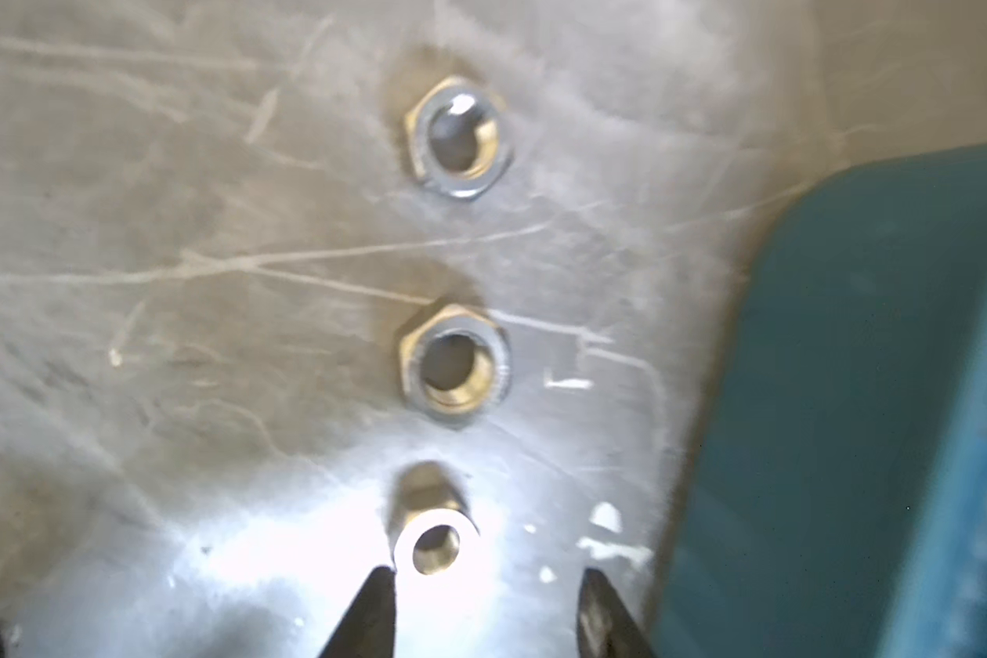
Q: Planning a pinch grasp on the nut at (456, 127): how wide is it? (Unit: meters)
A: 0.024 meters
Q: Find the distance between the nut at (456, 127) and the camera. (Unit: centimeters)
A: 11.6 centimeters
